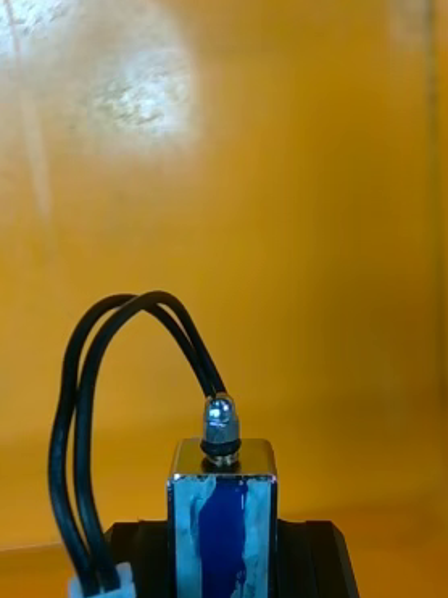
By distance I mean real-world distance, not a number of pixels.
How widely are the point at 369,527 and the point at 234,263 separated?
0.422ft

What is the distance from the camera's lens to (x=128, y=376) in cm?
26.5

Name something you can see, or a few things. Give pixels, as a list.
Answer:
- black cable (89,387)

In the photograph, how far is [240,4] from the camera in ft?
0.720

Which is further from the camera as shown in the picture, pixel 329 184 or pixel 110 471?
pixel 110 471

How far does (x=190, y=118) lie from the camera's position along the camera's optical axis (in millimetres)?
232

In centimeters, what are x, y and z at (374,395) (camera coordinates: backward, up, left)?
(-27.2, -4.0, -6.4)

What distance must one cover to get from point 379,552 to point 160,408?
0.106m

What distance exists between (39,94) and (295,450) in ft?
0.587

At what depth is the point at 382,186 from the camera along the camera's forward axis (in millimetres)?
242

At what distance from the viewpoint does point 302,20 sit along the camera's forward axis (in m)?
0.222

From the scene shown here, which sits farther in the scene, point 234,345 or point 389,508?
point 389,508

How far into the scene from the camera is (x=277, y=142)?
236 millimetres

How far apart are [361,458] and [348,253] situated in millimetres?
93

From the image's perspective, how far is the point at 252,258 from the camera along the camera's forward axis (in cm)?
25.0

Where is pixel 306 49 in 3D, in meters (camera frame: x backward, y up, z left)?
(-0.225, 0.092, -0.030)

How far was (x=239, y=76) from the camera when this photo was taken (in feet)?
0.746
